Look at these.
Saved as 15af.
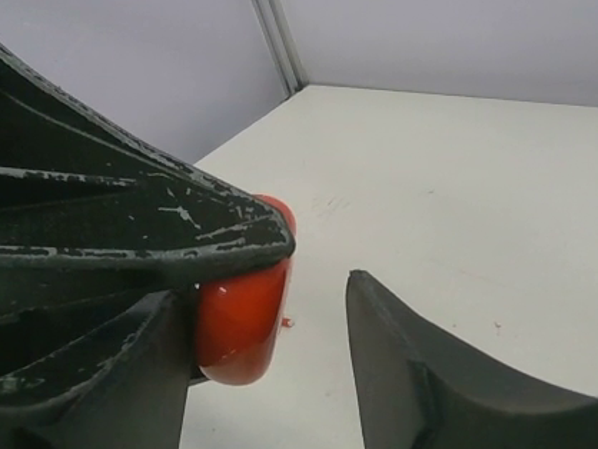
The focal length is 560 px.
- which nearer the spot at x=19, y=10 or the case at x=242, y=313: case at x=242, y=313
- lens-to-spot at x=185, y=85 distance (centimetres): 81
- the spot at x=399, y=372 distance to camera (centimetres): 9
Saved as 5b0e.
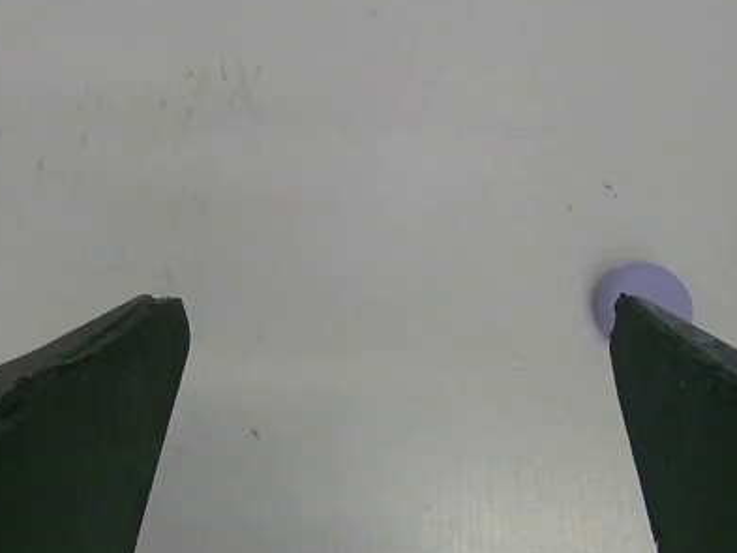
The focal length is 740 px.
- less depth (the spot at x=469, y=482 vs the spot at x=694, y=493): spot at x=694, y=493
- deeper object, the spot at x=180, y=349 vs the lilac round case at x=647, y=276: lilac round case at x=647, y=276
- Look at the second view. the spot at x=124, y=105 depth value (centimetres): 41
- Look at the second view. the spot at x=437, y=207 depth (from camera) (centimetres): 40
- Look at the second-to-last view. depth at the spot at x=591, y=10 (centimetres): 52
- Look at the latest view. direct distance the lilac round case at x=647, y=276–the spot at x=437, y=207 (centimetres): 12
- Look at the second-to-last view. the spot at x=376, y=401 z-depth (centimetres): 10
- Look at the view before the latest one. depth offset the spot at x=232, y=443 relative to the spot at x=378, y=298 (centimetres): 24
